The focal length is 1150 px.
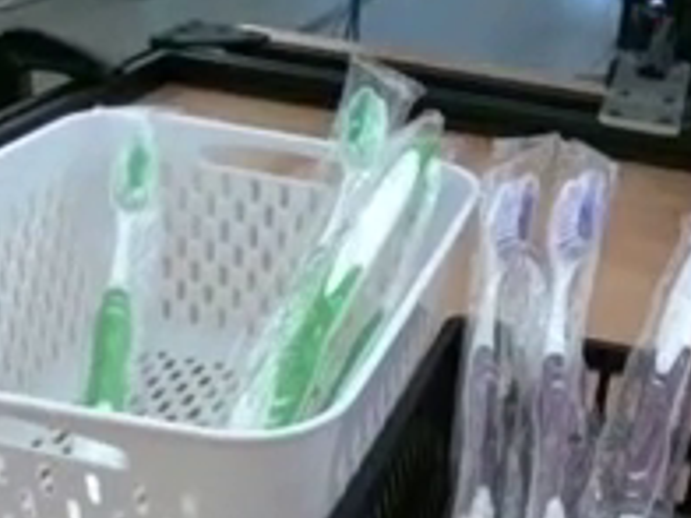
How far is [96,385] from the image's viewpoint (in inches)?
13.53

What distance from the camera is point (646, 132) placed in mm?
685

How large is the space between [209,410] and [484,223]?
0.12 meters

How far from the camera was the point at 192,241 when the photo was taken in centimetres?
43.2

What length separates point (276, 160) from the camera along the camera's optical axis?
0.42 m

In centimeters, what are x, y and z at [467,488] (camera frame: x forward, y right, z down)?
(29.8, 3.2, 6.1)

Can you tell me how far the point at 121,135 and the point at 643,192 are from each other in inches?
13.27

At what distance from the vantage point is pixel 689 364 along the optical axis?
0.32 m

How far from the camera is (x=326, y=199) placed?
0.41 m

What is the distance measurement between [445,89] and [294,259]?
367 mm

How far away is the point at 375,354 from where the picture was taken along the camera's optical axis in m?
0.27

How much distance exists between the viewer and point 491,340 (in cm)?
33.6

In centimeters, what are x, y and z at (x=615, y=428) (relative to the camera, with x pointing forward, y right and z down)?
(31.1, 7.6, 4.7)

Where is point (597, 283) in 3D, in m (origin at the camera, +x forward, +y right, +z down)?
(0.524, 0.118, 0.011)

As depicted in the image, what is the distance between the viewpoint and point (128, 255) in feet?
1.27

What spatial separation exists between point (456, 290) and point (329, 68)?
0.45m
